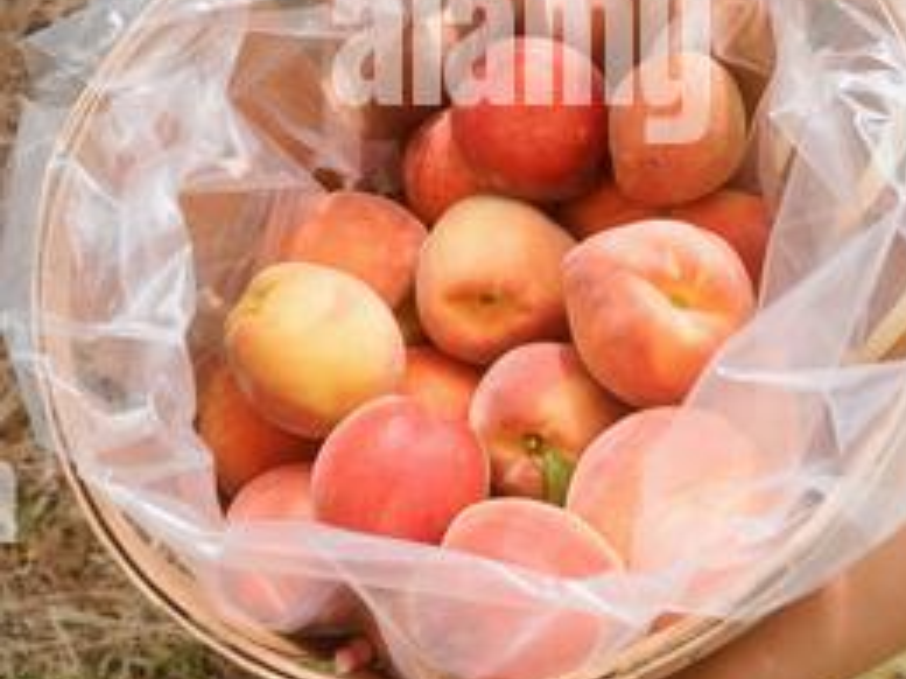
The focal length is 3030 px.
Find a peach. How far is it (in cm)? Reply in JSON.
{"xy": [498, 603], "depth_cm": 111.5}
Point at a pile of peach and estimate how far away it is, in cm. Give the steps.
Location: (501, 334)
Opposite edges: (236, 600), (739, 103)
Apparent size = sqrt((739 - 236)**2 + (600 - 103)**2) = 707 px
Actual size ~ 28.5 cm
Distance from the camera = focal length * actual size / apparent size = 3030 * 28.5 / 707 = 122.1 cm
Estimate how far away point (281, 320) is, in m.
1.203
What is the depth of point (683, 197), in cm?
125.2
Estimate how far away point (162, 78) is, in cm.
124.4
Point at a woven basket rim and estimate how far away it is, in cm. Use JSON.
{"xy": [292, 652], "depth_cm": 114.2}
